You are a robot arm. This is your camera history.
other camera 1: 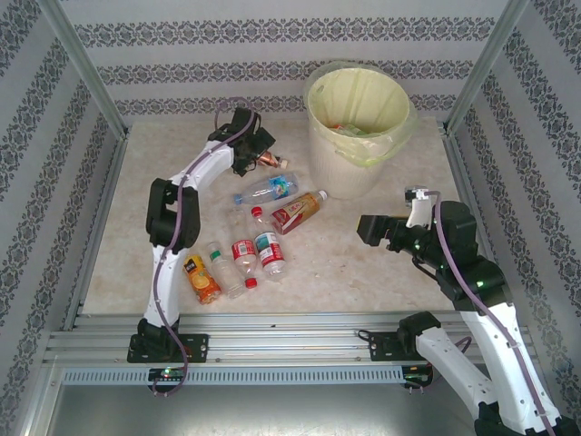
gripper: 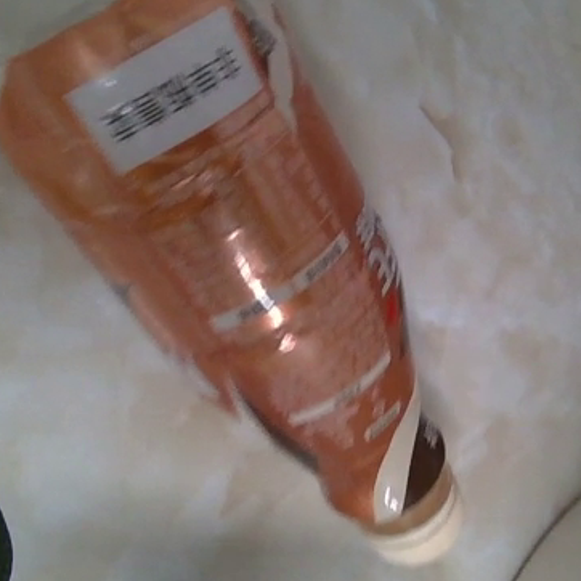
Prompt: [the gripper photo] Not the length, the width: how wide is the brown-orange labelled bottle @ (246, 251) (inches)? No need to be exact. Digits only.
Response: 2

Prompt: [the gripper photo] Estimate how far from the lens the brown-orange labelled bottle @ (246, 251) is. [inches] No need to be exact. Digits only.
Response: 4

